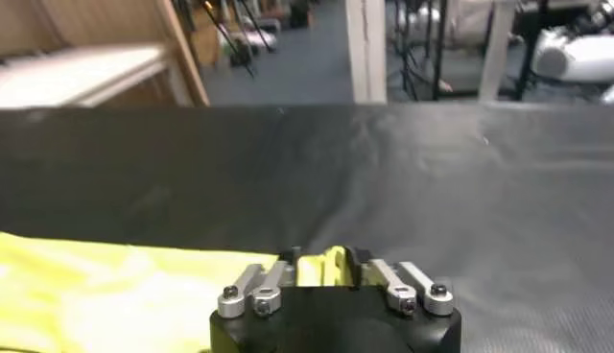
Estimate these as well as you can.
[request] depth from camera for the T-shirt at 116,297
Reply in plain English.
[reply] The T-shirt at 116,297 sits 24.1 cm from the camera.
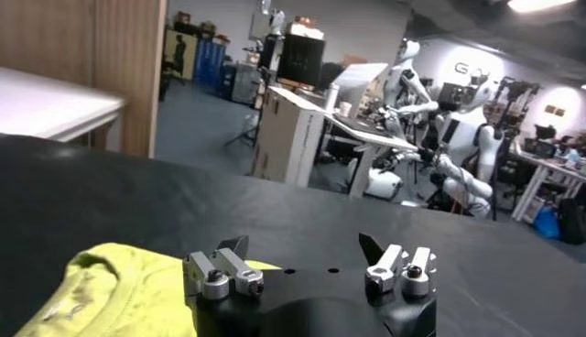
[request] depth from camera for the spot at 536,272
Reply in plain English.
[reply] The spot at 536,272 sits 56.5 cm from the camera.
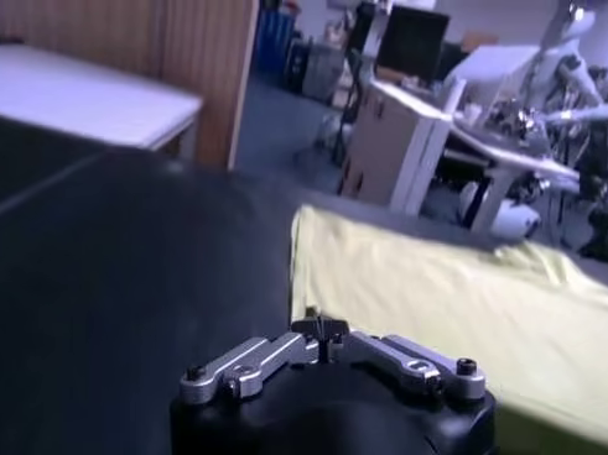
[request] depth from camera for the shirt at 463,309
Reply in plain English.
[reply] The shirt at 463,309 sits 48.5 cm from the camera.
